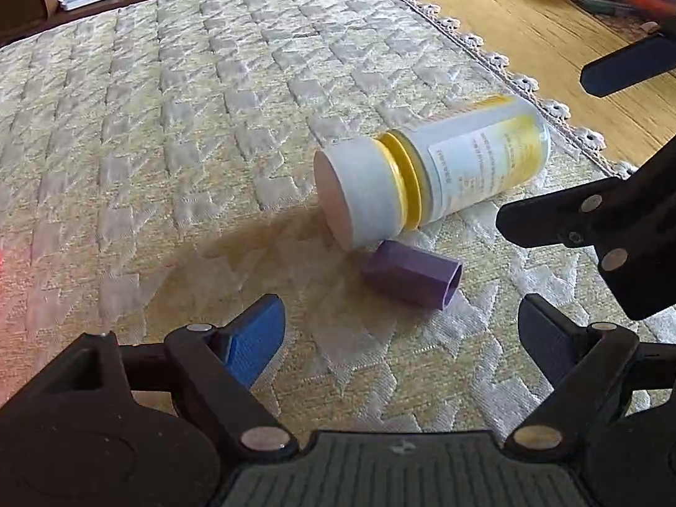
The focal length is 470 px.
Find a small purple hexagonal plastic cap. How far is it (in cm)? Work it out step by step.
Position in the image: (412, 273)
Edge pixels: (401, 302), (418, 248)
Span in pixels = sqrt((418 - 401)^2 + (302 - 248)^2) = 57 px
Real span ≈ 2.3 cm
Depth = focal length * real span / span in pixels = 470 * 2.3 / 57 = 19.0 cm
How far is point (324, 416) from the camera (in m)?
0.150
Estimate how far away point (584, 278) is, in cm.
20.0
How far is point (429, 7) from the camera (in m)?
0.411
